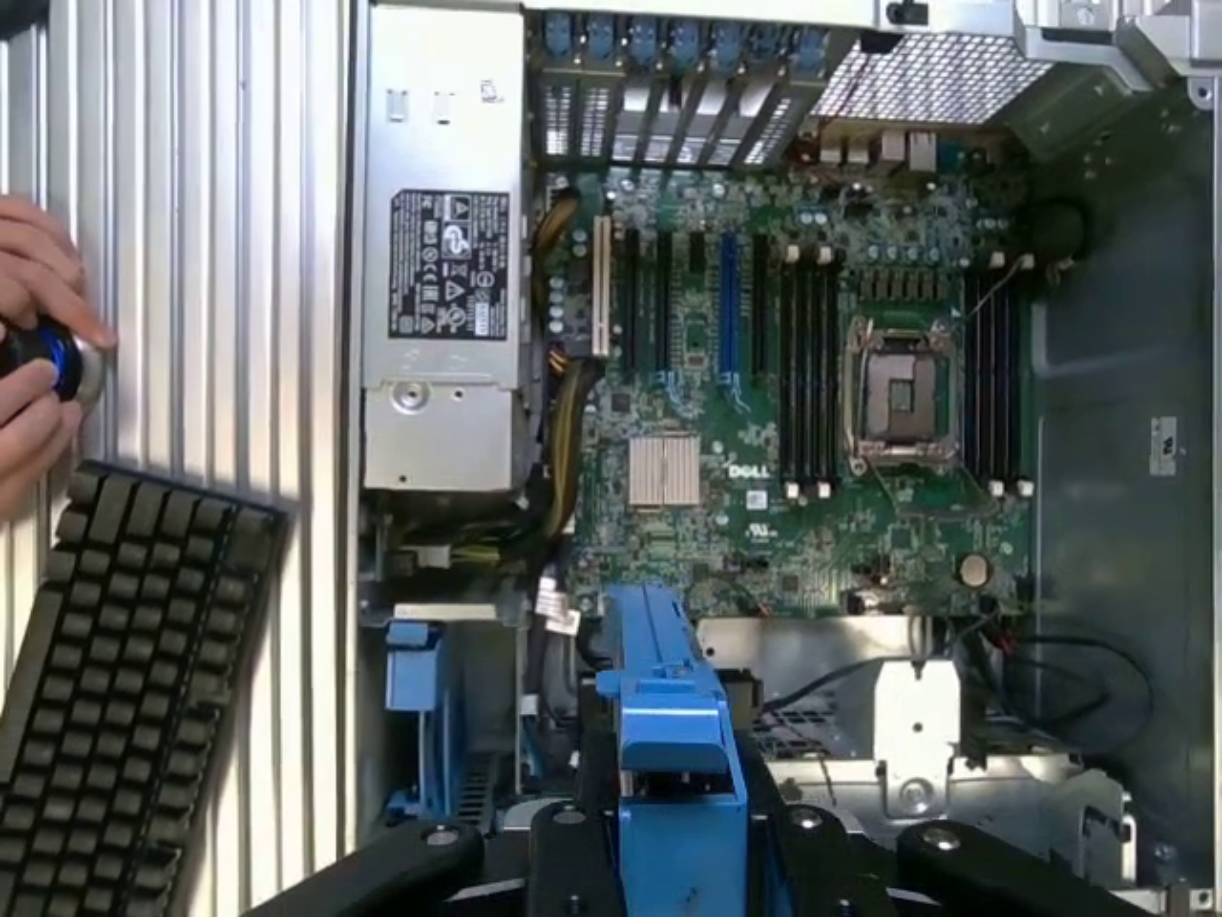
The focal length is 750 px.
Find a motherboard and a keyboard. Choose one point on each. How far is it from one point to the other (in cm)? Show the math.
Motherboard: pixel (808, 438), depth ≈ 48.2 cm
Keyboard: pixel (149, 602), depth ≈ 44.3 cm
Difference in the image plane ≈ 41.3 cm
Depth difference = 48.2 − 44.3 = 3.9 cm
Distance = √(difference in the image plane² + depth difference²) = √(41.3² + 3.9²) = 41.5 cm
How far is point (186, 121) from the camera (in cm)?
47.4
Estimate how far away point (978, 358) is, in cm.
49.3
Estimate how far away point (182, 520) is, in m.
0.444
